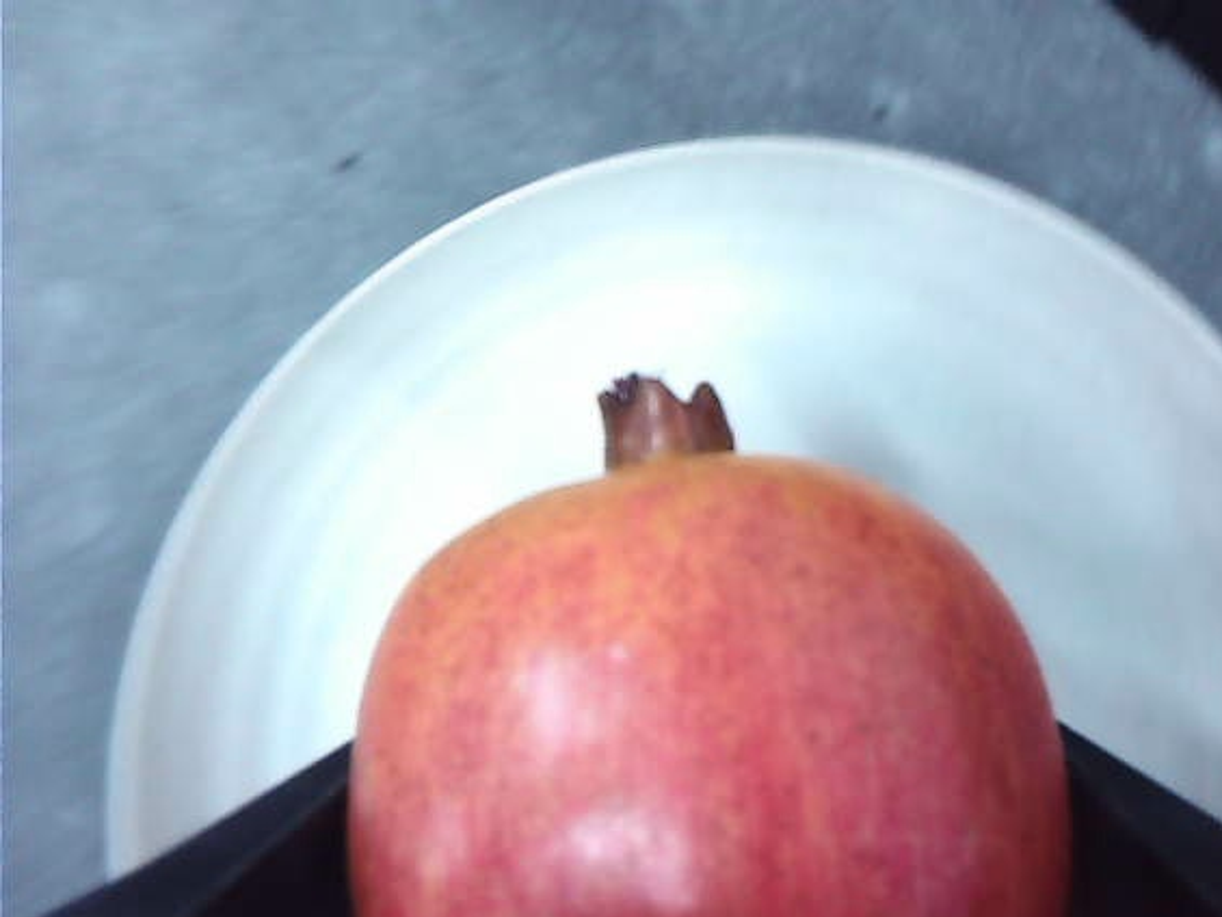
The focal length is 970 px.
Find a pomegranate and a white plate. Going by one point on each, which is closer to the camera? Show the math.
Pomegranate: pixel (708, 766), depth ≈ 7.5 cm
White plate: pixel (896, 319), depth ≈ 18.7 cm
Compare the depths: 7.5 < 18.7
Closer to the camera: pomegranate
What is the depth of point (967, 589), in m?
0.092
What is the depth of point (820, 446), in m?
0.195
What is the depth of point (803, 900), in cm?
7.3
